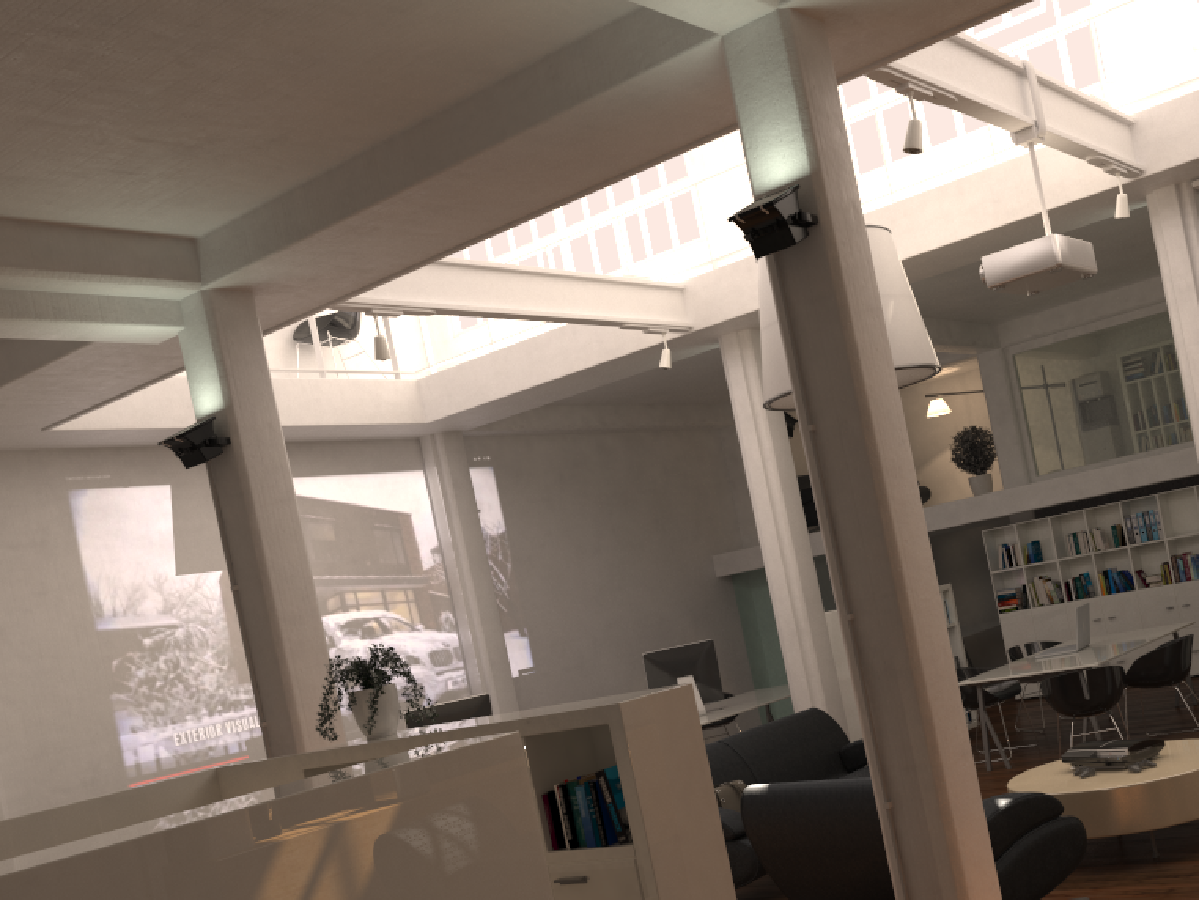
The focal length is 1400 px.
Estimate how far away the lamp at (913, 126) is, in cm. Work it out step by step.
Edge pixels: (910, 95), (910, 155)
Physical span ≈ 35.6 cm
Span in the image = 155 - 95 = 60 px
Depth = focal length · physical span / span in the image = 1400 · 35.6 / 60 = 830.7 cm
